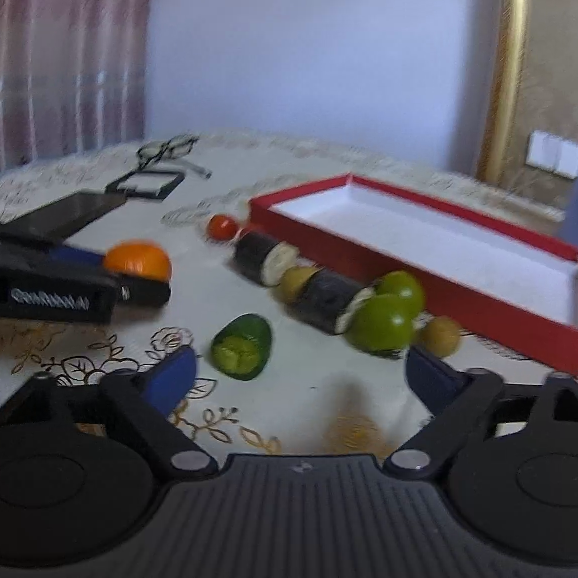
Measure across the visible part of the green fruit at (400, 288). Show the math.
Actual size ≈ 3.4 cm
Opposite edges: (383, 276), (424, 306)
Size in the image = sqrt((424 - 383)^2 + (306 - 276)^2) = 51 px
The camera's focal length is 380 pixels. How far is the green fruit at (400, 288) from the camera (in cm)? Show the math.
Distance from the camera = focal length * actual size / size in the image = 380 * 3.4 / 51 = 25.3 cm
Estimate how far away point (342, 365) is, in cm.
20.7
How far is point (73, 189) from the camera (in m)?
0.436
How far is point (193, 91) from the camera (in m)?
1.214
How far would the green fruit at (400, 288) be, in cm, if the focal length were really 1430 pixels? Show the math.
Distance from the camera = focal length * actual size / size in the image = 1430 * 3.4 / 51 = 95.3 cm
